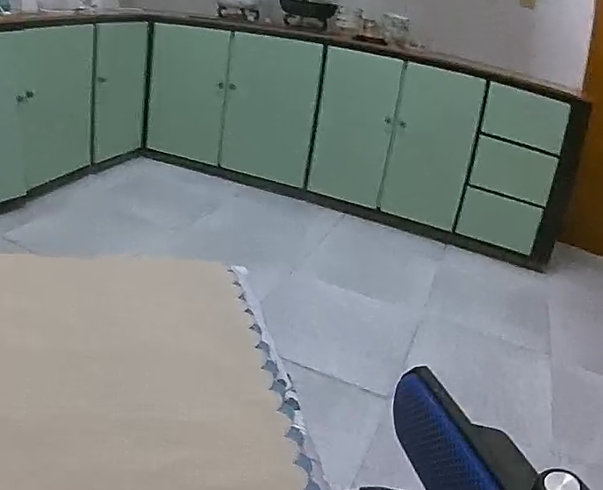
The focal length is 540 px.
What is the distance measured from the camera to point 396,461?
3.857ft

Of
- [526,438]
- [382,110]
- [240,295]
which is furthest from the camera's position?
[382,110]

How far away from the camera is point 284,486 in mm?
468

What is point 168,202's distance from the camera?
226.9 cm

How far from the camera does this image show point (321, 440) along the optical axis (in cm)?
120.5

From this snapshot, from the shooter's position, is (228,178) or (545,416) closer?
(545,416)

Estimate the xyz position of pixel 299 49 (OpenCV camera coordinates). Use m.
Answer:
(0.016, -0.858, 2.282)

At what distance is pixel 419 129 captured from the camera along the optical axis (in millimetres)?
2228

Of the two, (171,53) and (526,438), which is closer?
(526,438)

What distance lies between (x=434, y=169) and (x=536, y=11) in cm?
101.2

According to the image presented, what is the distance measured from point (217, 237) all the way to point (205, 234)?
0.05 m

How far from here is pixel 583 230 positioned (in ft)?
8.50

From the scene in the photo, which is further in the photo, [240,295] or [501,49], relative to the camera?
[501,49]

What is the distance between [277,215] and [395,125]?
0.65m

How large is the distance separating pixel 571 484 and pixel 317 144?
2.38 meters

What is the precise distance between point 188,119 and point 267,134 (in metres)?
0.43

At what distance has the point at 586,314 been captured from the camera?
1.97 m

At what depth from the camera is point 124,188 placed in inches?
92.56

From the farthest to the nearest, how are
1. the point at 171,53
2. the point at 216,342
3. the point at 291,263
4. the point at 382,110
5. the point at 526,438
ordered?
the point at 171,53 > the point at 382,110 > the point at 291,263 > the point at 526,438 > the point at 216,342

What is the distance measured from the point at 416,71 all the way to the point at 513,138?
493 mm

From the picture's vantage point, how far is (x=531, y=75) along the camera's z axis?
2.43 metres

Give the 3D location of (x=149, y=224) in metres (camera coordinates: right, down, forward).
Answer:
(-0.596, -0.080, 2.058)

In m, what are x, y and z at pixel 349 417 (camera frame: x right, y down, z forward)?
(0.133, 0.425, 1.293)
